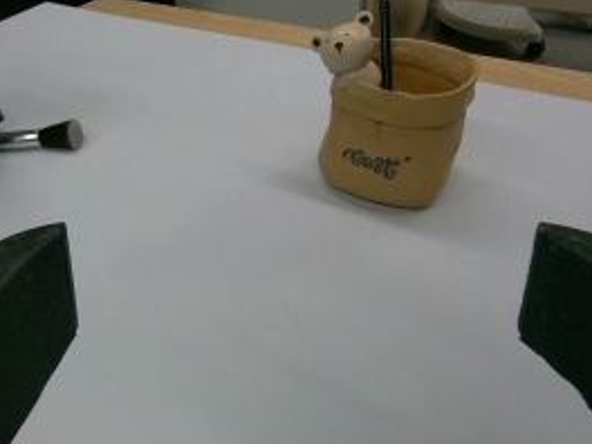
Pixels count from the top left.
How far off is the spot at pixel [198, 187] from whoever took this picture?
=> Approx. 31.9 cm
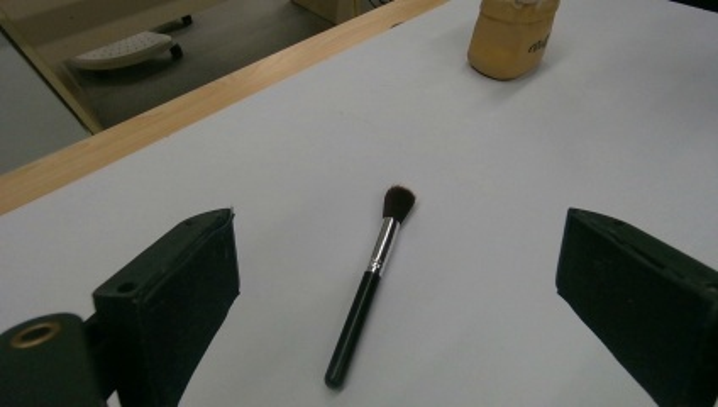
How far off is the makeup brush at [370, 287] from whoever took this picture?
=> Approx. 24.3 cm
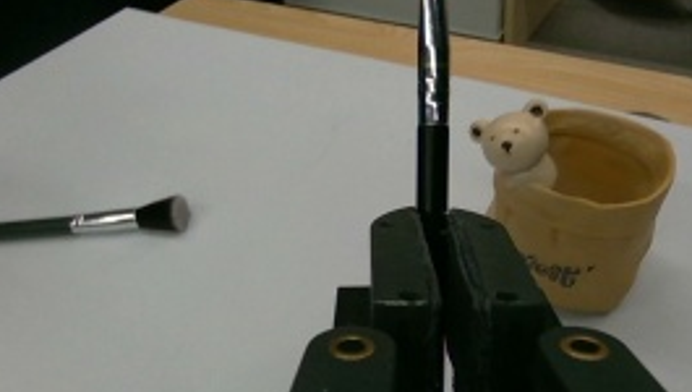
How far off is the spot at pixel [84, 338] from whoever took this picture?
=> Approx. 31.4 cm
